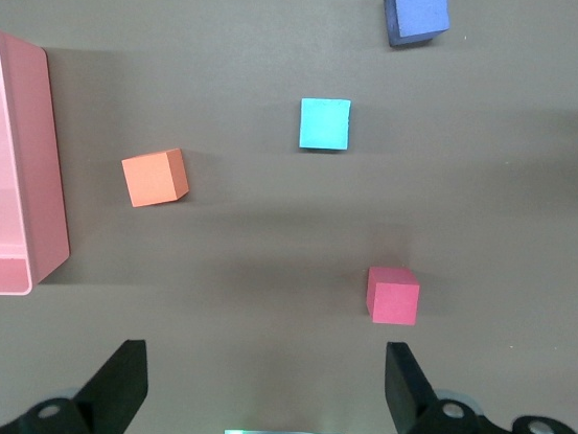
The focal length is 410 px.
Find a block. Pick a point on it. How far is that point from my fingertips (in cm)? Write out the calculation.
Where the fingertips would meet: at (268, 351), depth: about 16.4 cm
Block: at (417, 5), depth: about 46.4 cm
Ahead = object depth - fingertip depth = 46.4 - 16.4 = 30.0 cm
Right of the fingertips: about 15.3 cm
Down from the fingertips: about -28.4 cm
Straight-line distance = sqrt(ahead^2 + right^2 + down^2) = sqrt(30.0^2 + 15.3^2 + (-28.4)^2) = 44.1 cm
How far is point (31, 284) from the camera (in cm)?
49.9
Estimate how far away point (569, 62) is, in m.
0.53
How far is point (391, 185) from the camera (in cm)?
56.8
